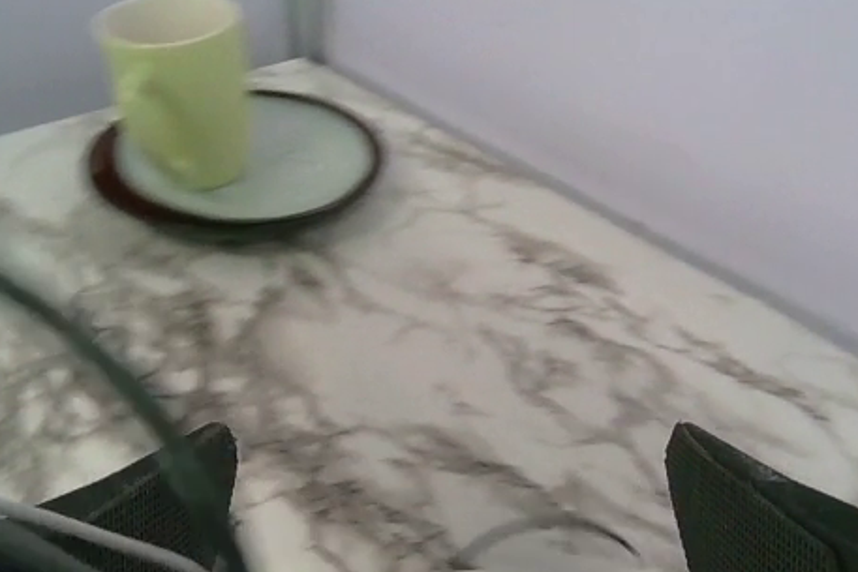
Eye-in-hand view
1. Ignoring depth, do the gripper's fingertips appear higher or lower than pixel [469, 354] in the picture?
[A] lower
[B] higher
A
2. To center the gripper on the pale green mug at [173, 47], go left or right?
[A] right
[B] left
B
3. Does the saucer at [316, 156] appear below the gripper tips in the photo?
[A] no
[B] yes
A
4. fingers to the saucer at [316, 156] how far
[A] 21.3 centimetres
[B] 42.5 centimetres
B
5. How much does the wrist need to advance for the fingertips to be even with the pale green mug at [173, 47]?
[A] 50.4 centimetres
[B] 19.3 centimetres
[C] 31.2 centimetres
C
